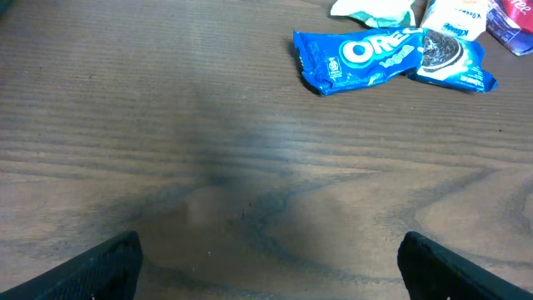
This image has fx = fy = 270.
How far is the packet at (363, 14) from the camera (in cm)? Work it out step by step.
Actual span ≈ 7.6 cm
Opposite edges: (331, 14), (413, 14)
Span in pixels = 413 - 331 = 82 px
Distance = focal length · actual span / span in pixels = 270 · 7.6 / 82 = 25.0 cm
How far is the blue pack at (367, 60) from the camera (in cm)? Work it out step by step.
Actual span ≈ 10.4 cm
Opposite edges: (301, 63), (421, 59)
Span in pixels = √((421 - 301)² + (63 - 59)²) = 120 px
Distance = focal length · actual span / span in pixels = 270 · 10.4 / 120 = 23.4 cm
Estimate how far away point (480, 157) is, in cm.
23.0
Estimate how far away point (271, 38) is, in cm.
24.4
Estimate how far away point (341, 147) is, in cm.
20.9
